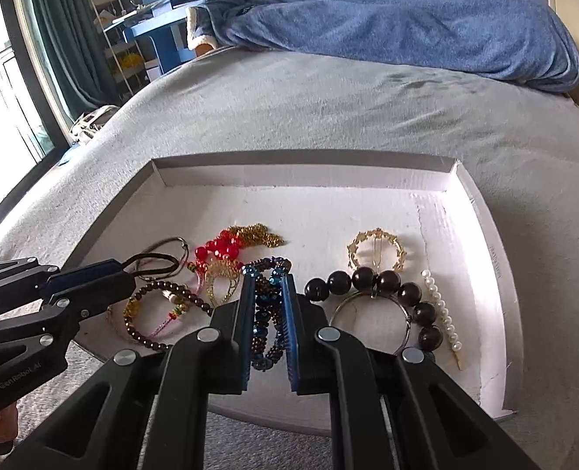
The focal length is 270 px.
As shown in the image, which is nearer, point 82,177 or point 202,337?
point 202,337

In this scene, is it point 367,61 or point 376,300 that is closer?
point 376,300

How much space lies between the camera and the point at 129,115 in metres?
0.444

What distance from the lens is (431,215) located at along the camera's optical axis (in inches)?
7.49

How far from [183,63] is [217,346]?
200.4cm

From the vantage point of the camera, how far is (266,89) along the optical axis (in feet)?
1.456

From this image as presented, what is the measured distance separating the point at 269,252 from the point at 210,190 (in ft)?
0.328

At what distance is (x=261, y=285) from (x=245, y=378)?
0.056 meters

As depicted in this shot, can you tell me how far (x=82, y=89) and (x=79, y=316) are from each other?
6.285 ft

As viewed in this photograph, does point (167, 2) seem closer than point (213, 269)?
No

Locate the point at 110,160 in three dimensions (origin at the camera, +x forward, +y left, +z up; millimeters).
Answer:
(334, 272, 113)

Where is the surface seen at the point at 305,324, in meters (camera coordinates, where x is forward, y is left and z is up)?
(0.089, -0.006, -0.031)

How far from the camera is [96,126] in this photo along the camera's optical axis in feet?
3.680

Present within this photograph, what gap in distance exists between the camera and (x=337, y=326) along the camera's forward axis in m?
0.146

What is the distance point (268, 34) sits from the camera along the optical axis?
690 mm

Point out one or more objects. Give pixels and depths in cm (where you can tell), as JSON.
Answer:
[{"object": "pearl clip", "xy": [442, 312], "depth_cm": 13.4}, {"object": "blue blanket", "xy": [400, 29], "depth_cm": 55.4}, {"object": "gold ring-shaped clip", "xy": [376, 254]}, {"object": "blue beaded bracelet", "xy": [267, 317]}, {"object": "shallow white tray", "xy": [457, 212], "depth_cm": 18.1}, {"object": "dark large-bead bracelet", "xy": [392, 286]}]

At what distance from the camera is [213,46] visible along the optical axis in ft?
2.404

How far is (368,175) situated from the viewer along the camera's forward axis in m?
0.211
